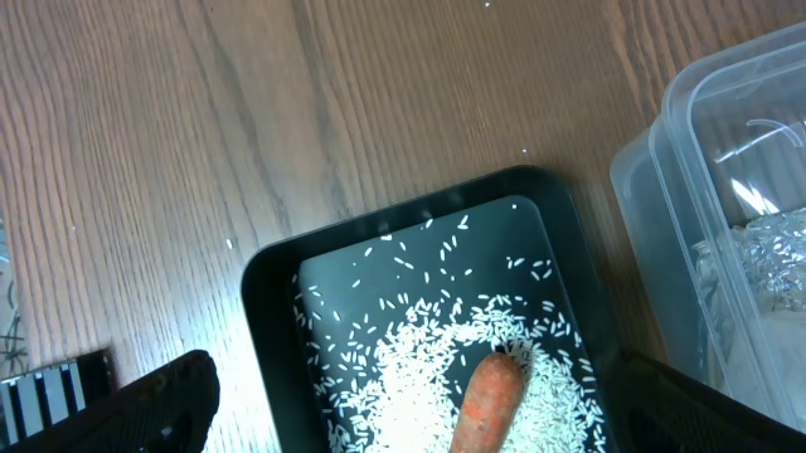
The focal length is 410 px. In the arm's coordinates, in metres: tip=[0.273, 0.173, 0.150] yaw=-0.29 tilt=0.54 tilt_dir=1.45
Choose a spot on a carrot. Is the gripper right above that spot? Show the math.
Carrot: pixel (494, 391)
Spot straight below the gripper: (429, 301)
Gap right in the image ≈ 0.037 m
Gap up in the image ≈ -0.046 m
Image right, in the arm's axes = (cos(yaw), sin(yaw)) = (cos(-0.29), sin(-0.29)) = (0.958, -0.286)
Image up, in the arm's axes = (-sin(yaw), cos(yaw)) = (0.286, 0.958)
Move = gap right * image right + gap up * image up = 0.037 * (0.958, -0.286) + (-0.046) * (0.286, 0.958) = (0.022, -0.055) m
Goal = tip + move = (0.273, 0.173) + (0.022, -0.055) = (0.295, 0.118) m
Length of the move = sqrt(0.022^2 + (-0.055)^2) = 0.059 m
Lined up (within 0.02 m)? 0.059 >= 0.02, so no
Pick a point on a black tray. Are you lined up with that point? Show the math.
Black tray: pixel (281, 337)
Spot straight below the gripper: (429, 301)
Gap right in the image ≈ -0.090 m
Gap up in the image ≈ -0.024 m
Image right, in the arm's axes = (cos(yaw), sin(yaw)) = (cos(-0.29), sin(-0.29)) = (0.958, -0.286)
Image up, in the arm's axes = (-sin(yaw), cos(yaw)) = (0.286, 0.958)
Move = gap right * image right + gap up * image up = -0.090 * (0.958, -0.286) + (-0.024) * (0.286, 0.958) = (-0.093, 0.003) m
Goal = tip + move = (0.273, 0.173) + (-0.093, 0.003) = (0.180, 0.176) m
Length of the move = sqrt((-0.093)^2 + 0.003^2) = 0.093 m
Lined up (within 0.02 m)? 0.093 >= 0.02, so no
